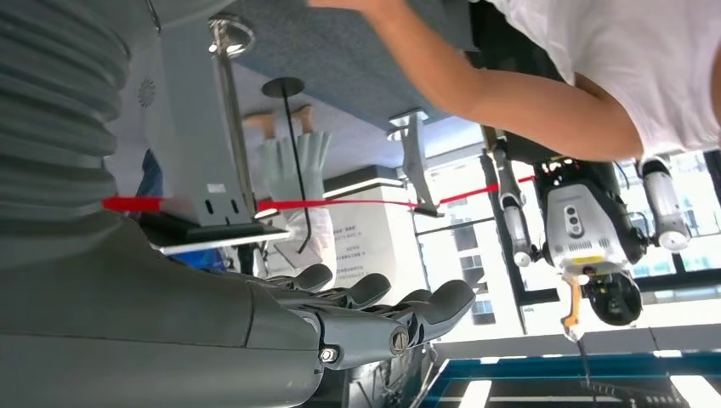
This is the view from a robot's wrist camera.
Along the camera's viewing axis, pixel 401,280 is 5.46 m out.
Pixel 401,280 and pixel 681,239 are 4.28 m apart.
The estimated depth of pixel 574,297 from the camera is 1.53 m.
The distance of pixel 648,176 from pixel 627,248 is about 0.29 m.
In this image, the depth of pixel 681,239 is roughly 1.33 m.
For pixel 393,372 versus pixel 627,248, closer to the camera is pixel 627,248.
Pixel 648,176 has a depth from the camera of 1.42 m.
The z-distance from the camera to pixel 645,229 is 1.46 m.
